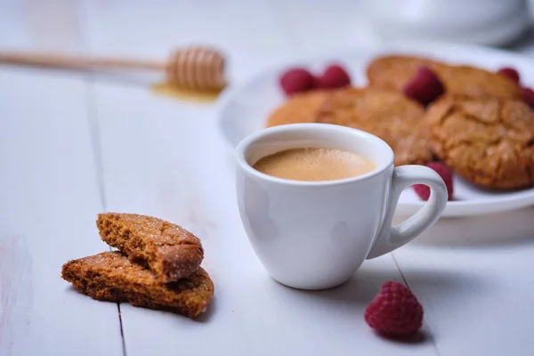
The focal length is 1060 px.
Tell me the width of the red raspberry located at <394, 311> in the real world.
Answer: 0.020 metres
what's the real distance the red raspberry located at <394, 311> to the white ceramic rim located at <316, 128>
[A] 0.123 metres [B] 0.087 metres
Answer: [B]
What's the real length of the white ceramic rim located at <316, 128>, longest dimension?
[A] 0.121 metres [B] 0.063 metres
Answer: [B]
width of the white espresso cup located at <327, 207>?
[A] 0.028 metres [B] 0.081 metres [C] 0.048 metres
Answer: [B]
